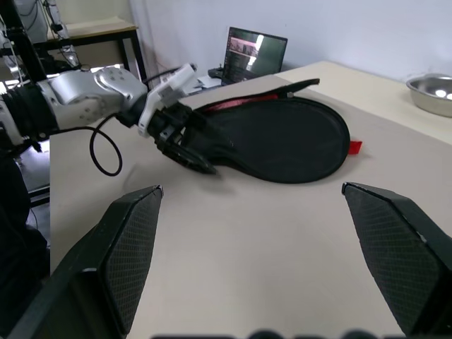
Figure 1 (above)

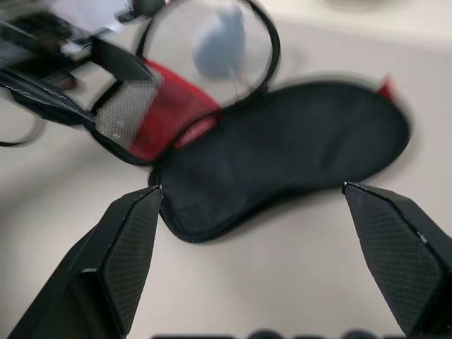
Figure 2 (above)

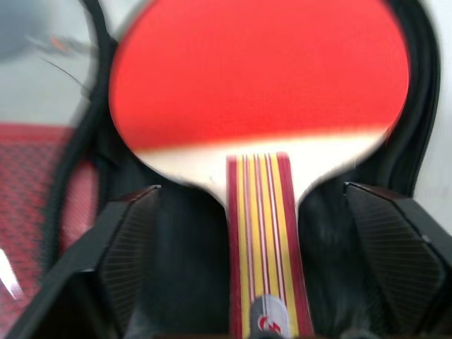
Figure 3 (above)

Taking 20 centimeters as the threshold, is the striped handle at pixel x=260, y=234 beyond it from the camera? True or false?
false
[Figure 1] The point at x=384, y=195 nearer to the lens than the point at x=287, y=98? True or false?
true
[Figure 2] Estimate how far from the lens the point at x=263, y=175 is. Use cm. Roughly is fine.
Maybe 27 centimeters.
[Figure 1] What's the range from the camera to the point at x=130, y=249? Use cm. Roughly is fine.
I'd estimate 7 centimeters.
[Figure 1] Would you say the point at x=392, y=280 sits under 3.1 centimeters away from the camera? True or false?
false
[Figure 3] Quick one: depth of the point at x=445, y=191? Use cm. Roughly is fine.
Its depth is about 13 centimeters.
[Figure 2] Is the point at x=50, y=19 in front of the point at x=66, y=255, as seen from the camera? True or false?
false
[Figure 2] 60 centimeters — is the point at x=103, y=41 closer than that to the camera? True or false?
true
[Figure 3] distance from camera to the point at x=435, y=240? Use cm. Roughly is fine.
It's 6 centimeters away.
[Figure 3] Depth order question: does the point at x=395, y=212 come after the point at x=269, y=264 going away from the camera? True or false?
false
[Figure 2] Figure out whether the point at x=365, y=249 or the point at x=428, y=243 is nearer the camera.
The point at x=428, y=243.
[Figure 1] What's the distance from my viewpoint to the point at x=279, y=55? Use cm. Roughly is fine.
Maybe 91 centimeters.
